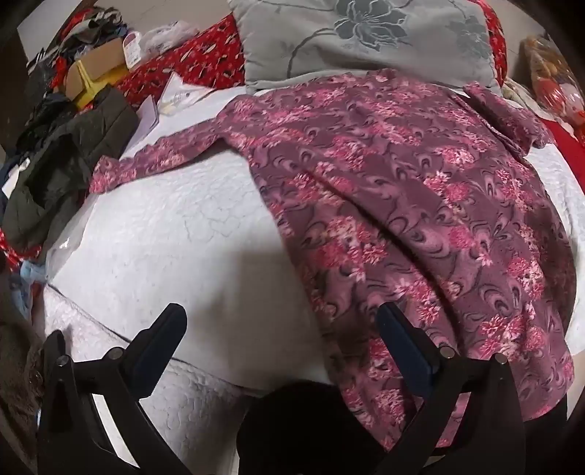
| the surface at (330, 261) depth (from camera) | 6.3 inches |
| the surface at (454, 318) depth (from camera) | 4.5 inches |
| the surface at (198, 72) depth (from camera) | 19.2 inches |
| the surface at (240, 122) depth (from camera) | 10.9 inches |
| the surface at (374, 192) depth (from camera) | 6.6 inches |
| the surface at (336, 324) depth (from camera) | 5.6 inches |
